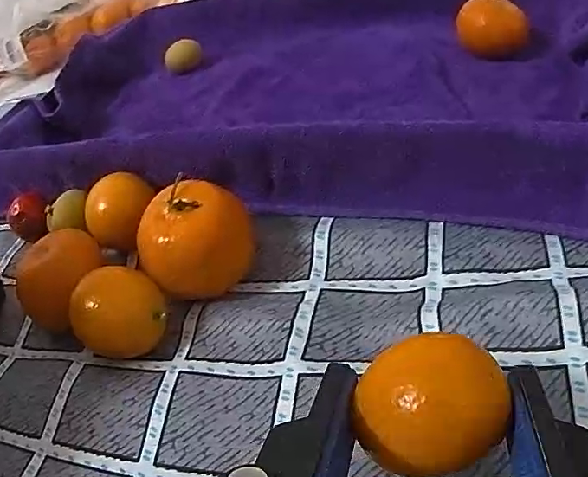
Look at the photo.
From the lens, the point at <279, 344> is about 17.0 centimeters away.
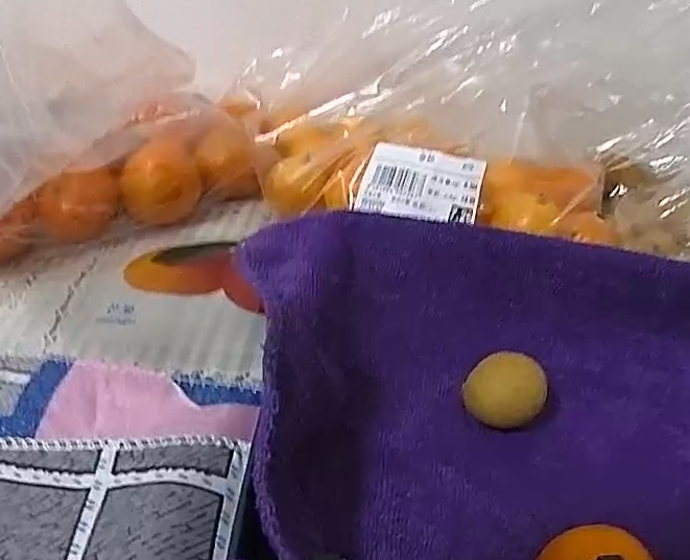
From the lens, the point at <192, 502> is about 16.4 centimeters away.
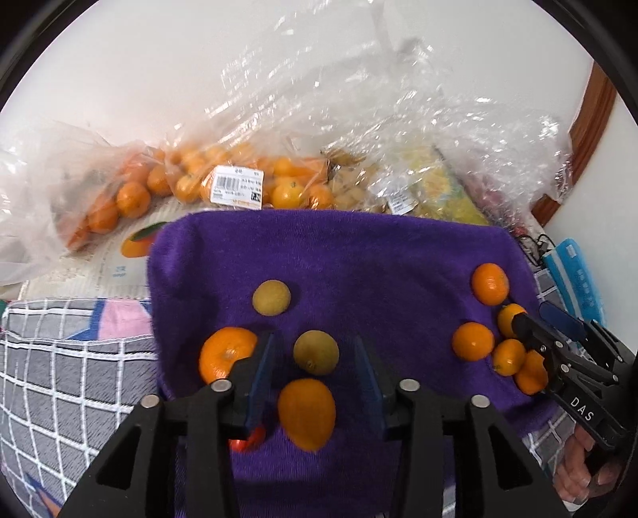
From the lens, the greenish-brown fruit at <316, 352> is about 13.9 centimeters away.
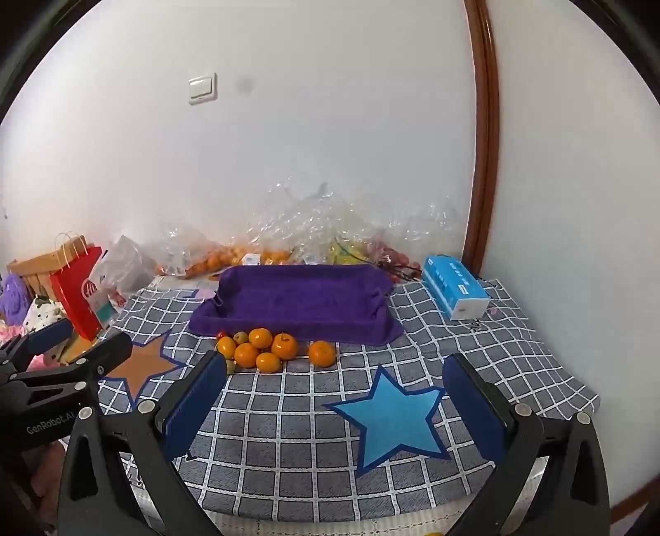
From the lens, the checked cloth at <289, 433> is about 27.0 centimeters away.
